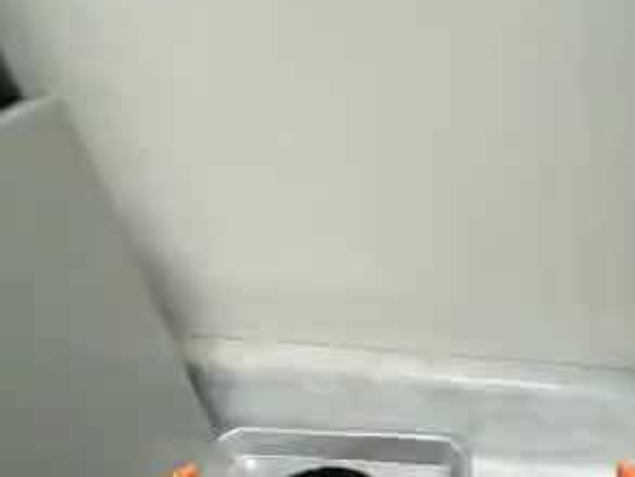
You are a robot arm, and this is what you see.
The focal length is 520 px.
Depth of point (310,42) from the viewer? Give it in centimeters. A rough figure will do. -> Roughly 34 cm from the viewpoint.
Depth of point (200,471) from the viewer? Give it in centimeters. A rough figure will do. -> Roughly 43 cm from the viewpoint.
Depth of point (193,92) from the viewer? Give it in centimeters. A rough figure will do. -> Roughly 38 cm from the viewpoint.
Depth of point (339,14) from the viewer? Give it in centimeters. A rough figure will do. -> Roughly 33 cm from the viewpoint.
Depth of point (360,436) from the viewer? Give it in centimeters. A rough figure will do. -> Roughly 44 cm from the viewpoint.
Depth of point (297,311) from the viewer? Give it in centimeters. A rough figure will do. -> Roughly 45 cm from the viewpoint.
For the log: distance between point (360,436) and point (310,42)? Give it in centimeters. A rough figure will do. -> Close to 31 cm.
